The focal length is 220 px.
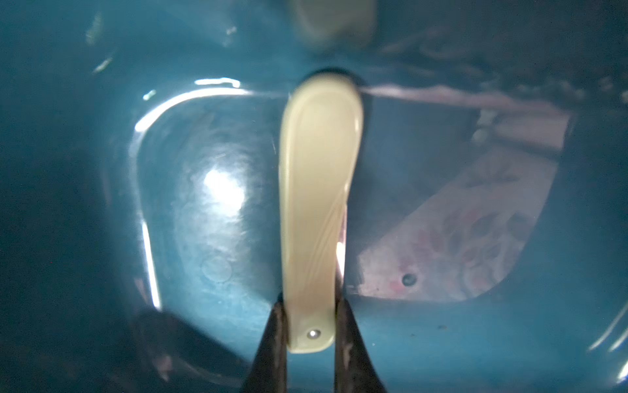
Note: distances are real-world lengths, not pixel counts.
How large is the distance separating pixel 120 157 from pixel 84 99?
0.02 meters

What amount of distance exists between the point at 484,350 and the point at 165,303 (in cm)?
14.6

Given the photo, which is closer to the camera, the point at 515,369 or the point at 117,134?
the point at 117,134

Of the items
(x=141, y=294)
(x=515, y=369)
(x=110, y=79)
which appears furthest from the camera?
(x=515, y=369)

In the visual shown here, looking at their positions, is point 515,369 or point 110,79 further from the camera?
point 515,369

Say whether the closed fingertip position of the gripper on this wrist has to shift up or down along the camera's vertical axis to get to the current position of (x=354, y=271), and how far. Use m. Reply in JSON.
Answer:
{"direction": "up", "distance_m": 0.021}

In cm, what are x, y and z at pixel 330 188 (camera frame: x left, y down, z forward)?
(-0.7, -0.1, 7.3)

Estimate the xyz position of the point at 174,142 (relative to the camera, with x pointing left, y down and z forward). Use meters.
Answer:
(0.044, -0.015, 0.072)

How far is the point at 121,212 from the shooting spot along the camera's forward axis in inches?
2.94

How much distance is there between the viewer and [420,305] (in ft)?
0.31

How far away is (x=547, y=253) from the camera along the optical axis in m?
0.09

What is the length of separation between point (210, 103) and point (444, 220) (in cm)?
8.8

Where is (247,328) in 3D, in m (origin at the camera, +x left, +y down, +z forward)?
(0.028, 0.057, 0.099)

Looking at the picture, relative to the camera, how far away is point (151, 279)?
0.287 feet

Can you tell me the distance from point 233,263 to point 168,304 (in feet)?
0.11

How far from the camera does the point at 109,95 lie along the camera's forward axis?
0.209 ft

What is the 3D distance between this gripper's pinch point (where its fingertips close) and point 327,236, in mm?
40

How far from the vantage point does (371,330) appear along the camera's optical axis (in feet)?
0.33

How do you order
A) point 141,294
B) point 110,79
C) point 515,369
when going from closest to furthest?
1. point 110,79
2. point 141,294
3. point 515,369

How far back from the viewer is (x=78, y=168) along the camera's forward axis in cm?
6.4

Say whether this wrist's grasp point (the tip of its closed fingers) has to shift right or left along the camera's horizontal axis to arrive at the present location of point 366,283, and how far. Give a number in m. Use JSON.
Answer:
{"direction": "right", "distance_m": 0.023}

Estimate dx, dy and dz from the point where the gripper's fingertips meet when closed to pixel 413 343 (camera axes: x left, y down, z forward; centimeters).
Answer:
(-4.9, 1.5, 0.8)

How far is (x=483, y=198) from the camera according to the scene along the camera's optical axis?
0.08 metres

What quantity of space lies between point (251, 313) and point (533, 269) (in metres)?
0.12

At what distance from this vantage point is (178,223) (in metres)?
0.08

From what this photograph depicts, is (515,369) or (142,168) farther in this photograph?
(515,369)
